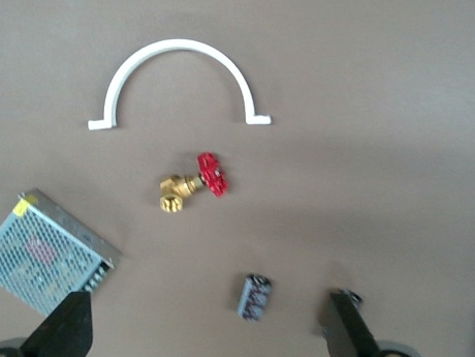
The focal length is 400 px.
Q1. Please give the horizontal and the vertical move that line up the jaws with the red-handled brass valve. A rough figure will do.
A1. Depth aside, aligning with the red-handled brass valve needs a move of 5 cm left and 1 cm up.

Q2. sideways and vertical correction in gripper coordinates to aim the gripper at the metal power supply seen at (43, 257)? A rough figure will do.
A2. The sideways and vertical offset from the gripper's axis to the metal power supply seen at (43, 257) is 20 cm left and 7 cm down.

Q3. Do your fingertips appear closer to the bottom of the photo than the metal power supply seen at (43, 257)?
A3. Yes.

